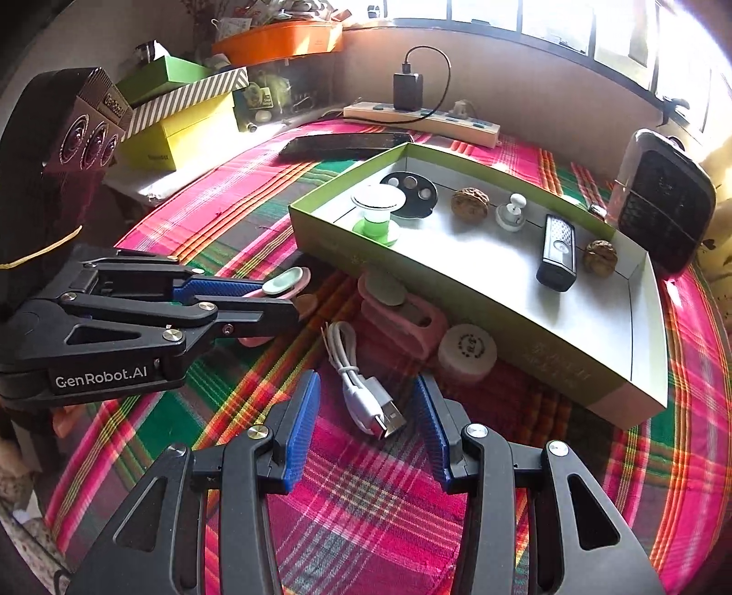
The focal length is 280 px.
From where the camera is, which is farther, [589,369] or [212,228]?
[212,228]

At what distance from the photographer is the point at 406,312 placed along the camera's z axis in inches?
5.07

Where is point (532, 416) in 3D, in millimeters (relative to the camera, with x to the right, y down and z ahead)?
(82, 53, 112)

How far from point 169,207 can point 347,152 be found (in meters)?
0.217

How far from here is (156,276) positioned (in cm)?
11.4

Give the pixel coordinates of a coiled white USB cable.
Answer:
(361, 389)

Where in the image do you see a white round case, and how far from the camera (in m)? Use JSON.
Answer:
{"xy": [466, 350], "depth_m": 0.116}

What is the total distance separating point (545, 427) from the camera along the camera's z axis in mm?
108

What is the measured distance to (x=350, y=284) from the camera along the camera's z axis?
0.167 meters

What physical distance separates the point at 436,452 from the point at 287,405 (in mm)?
52

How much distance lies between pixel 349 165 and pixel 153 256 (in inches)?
8.63

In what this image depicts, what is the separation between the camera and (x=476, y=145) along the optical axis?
0.334m

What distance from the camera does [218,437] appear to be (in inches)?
4.36

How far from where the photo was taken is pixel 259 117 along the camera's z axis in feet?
1.475

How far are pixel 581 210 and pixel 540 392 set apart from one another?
6.04 inches

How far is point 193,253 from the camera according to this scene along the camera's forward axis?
19.6 cm

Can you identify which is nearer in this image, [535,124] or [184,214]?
[184,214]

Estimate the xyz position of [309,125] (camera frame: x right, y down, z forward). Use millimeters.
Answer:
(-95, -315, 409)

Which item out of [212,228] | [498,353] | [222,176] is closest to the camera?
[498,353]
